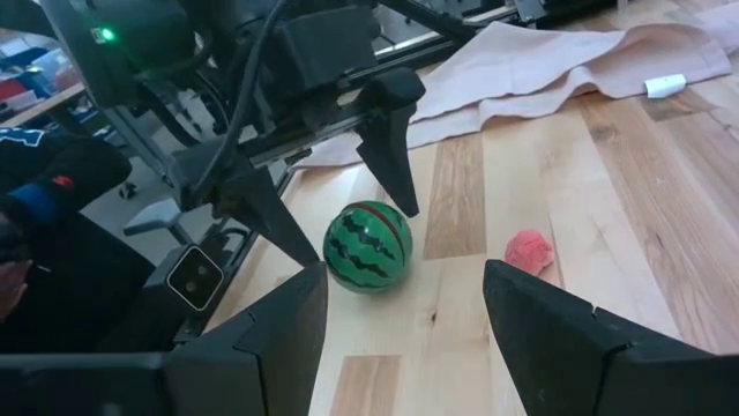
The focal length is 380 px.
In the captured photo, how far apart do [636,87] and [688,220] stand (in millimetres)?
165

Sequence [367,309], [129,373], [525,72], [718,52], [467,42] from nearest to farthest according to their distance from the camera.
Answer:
[129,373]
[367,309]
[718,52]
[525,72]
[467,42]

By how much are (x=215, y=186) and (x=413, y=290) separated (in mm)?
144

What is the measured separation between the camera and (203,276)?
32.0 centimetres

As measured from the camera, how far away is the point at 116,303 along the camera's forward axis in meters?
0.729

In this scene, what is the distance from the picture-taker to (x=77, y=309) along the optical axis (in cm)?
65.3

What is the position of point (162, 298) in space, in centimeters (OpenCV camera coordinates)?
(-16.3, 7.0, 29.1)

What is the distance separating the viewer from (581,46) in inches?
15.36

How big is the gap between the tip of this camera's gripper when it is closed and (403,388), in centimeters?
12.7

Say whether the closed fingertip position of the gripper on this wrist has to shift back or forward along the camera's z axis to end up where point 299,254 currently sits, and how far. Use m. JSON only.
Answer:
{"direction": "forward", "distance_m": 0.114}

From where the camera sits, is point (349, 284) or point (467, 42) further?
point (467, 42)

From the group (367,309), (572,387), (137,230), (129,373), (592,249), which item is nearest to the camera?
(129,373)

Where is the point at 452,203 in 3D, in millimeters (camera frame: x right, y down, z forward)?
(67, -4, 309)

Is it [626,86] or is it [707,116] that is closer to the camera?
[707,116]

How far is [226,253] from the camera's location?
371mm

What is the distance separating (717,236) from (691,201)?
1.16 inches

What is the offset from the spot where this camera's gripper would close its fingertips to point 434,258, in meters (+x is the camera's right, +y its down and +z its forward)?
(0.036, 0.017, 0.163)

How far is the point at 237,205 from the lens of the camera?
0.216 meters

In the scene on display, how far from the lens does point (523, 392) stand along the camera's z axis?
3.32 inches

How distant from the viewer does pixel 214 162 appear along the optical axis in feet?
0.614

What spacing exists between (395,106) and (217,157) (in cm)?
12.5

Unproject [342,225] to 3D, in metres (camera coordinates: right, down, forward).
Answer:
(-0.018, 0.011, 0.245)

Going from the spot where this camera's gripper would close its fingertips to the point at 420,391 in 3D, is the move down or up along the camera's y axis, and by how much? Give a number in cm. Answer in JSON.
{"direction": "down", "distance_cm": 8.0}

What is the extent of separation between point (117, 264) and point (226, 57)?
2.400ft

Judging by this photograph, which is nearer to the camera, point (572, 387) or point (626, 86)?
point (572, 387)

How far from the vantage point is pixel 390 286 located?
9.80 inches

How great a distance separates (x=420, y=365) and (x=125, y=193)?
368.9cm
